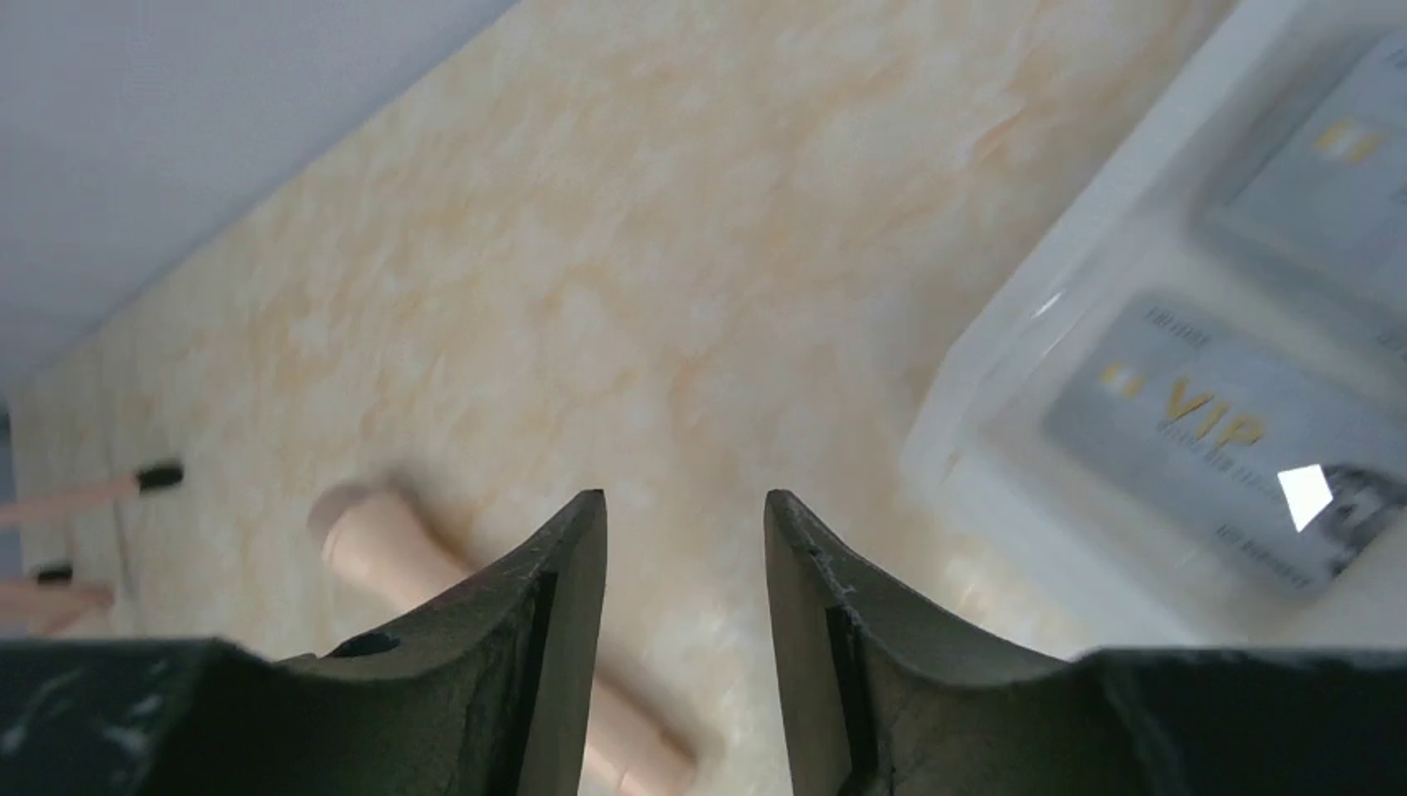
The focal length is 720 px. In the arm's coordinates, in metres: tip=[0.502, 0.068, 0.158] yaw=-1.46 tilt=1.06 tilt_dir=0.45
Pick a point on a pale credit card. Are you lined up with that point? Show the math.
Pale credit card: pixel (1228, 438)
Where the gripper would land if lowered vertically: (877, 489)
Error right in the picture ≈ 0.108 m
Error up in the picture ≈ 0.016 m
Picture right, in the arm's axes = (cos(yaw), sin(yaw)) = (cos(-1.46), sin(-1.46)) = (0.111, -0.994)
Picture up, in the arm's axes = (-sin(yaw), cos(yaw)) = (0.994, 0.111)
Move = error right · picture right + error up · picture up = 0.108 · (0.111, -0.994) + 0.016 · (0.994, 0.111) = (0.028, -0.106) m
Goal = tip + move = (0.502, 0.068) + (0.028, -0.106) = (0.530, -0.038) m
Length of the move = √(0.028² + (-0.106)²) = 0.110 m
Lined up (within 0.02 m)? 0.110 ≥ 0.02, so no
